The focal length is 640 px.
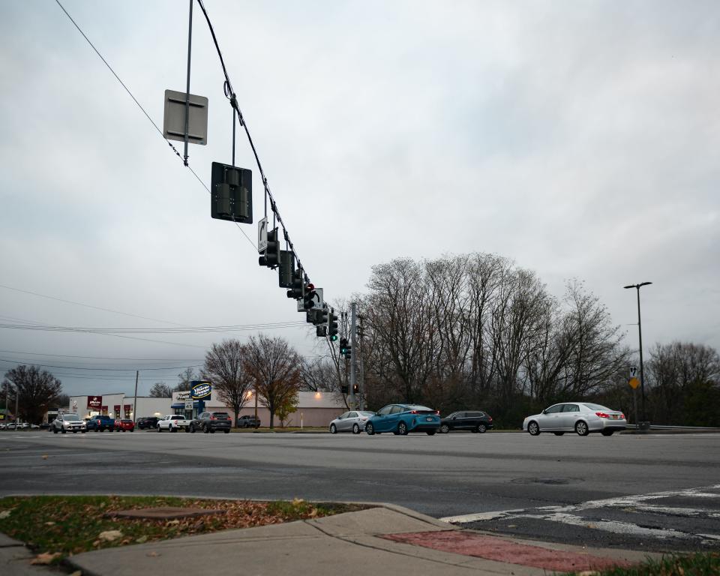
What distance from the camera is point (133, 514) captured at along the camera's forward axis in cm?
650

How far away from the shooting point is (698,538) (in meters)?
5.80

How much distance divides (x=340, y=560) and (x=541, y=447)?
548 inches

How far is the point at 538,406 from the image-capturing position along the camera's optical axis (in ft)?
166

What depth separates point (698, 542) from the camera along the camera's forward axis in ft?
18.4

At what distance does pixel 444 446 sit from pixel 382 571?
15.2 metres

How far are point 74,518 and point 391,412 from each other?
25752mm

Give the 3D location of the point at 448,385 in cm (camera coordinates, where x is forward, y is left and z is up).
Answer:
(5478, -758, -842)

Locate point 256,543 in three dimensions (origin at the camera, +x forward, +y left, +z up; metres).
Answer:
(5.21, 0.84, -2.09)

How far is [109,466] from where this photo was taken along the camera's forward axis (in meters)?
14.4

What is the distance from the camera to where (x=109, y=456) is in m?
17.8

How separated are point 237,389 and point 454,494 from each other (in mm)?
73359

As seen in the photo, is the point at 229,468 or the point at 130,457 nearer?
the point at 229,468

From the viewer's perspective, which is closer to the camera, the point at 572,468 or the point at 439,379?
the point at 572,468

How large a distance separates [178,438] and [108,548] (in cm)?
2740

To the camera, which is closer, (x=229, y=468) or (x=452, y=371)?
(x=229, y=468)

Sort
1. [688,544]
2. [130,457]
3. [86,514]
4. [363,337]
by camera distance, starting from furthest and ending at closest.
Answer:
[363,337] → [130,457] → [86,514] → [688,544]

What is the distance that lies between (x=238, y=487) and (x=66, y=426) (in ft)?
156

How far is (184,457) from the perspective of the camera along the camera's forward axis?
16.7 metres

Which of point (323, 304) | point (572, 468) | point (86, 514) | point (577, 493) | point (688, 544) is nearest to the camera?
point (688, 544)

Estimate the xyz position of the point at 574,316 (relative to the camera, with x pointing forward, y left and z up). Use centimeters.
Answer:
(5556, -1868, -245)

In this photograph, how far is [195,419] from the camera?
176ft

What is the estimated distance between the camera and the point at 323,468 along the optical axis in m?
13.1
